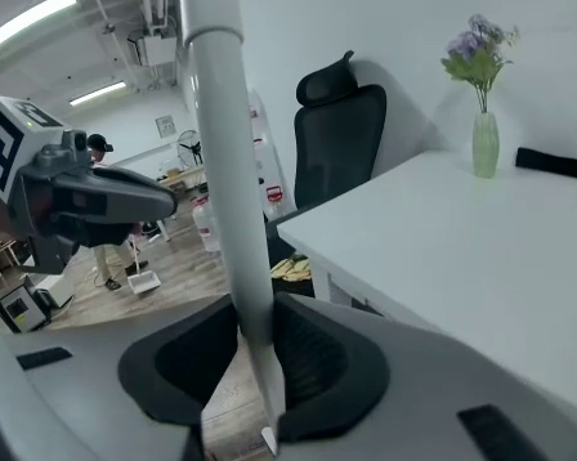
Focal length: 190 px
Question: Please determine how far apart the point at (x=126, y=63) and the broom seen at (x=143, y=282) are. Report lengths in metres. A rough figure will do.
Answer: 3.9 metres

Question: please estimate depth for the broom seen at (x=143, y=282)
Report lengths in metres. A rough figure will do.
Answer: 1.5 metres

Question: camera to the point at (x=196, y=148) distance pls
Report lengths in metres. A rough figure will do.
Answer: 3.4 metres

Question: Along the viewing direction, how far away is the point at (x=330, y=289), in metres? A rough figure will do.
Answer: 0.3 metres

